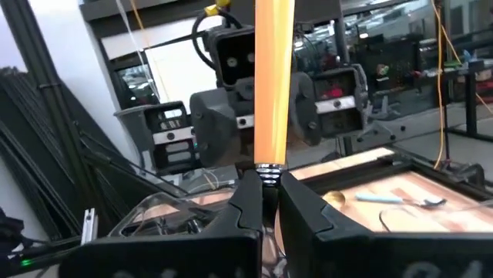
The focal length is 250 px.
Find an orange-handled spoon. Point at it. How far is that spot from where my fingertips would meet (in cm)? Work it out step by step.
Where the fingertips would meet: pixel (275, 180), depth ~ 10.9 cm
Orange-handled spoon: pixel (274, 77), depth ~ 10.5 cm
Forward = object depth - fingertip depth = 10.5 - 10.9 = -0.4 cm
Right of the fingertips ~ -0.1 cm
Down from the fingertips ~ -4.4 cm
Straight-line distance = sqrt(forward**2 + right**2 + down**2) = sqrt((-0.4)**2 + (-0.1)**2 + (-4.4)**2) = 4.4 cm
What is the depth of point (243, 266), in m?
0.04
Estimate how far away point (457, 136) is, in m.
2.83
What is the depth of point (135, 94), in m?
3.24
